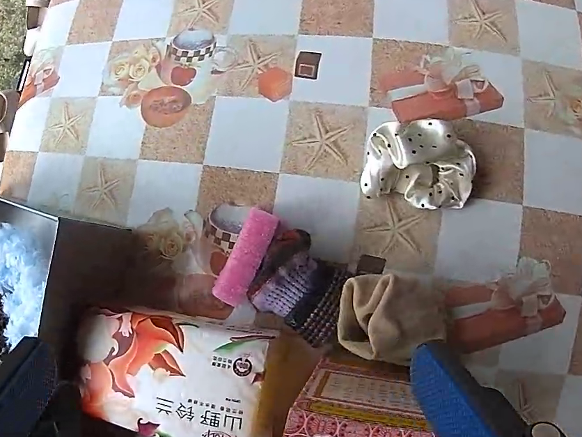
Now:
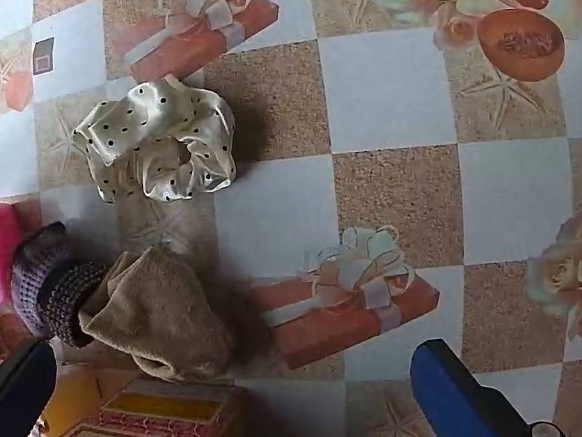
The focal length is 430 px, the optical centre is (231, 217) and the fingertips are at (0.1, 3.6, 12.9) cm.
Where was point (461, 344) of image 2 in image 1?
[571, 351]
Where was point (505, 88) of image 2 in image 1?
out of view
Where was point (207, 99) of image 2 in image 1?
[461, 145]
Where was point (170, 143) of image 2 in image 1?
[430, 167]
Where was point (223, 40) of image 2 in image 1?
[465, 107]
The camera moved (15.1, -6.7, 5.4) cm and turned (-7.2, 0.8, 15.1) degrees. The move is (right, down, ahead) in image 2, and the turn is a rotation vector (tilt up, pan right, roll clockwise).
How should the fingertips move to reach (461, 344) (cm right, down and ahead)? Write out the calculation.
In image 1: (571, 351)
Lens distortion: noticeable, but triangulation still works here
With the camera's turn undone = (571, 351) rotated by (7.2, -0.8, -15.1) degrees = (571, 205)
Parallax in y = 205 - 344 = -139 px
Pixels from centre = 205 - 217 = -12 px
Depth = (focal length * move down - pixels from centre * move ahead) / parallax = (430 * (-6.7) - (-12) * 5.4) / (-139) = (-2881 - (-64.8)) / (-139) = -2816.2 / (-139) = 20.3 cm
Right of the camera: about 12.5 cm
Down from the camera: about 6.9 cm
Offset = (right, down, depth) - fingertips = (12.5, 6.9, 20.3) - (0.1, 3.6, 12.9) = (12.4, 3.3, 7.4) cm
Is that point where the fingertips would close? no
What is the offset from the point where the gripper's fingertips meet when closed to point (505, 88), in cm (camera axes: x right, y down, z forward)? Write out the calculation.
In image 1: out of view, so can't triangulate
Depth: about 18.1 cm
Right of the camera: about 14.1 cm
Down from the camera: about -6.6 cm
Offset = (right, down, depth) - fingertips = (14.1, -6.6, 18.1) - (0.1, 3.6, 12.9) = (14.0, -10.2, 5.2) cm
Is that point where the fingertips would close? no
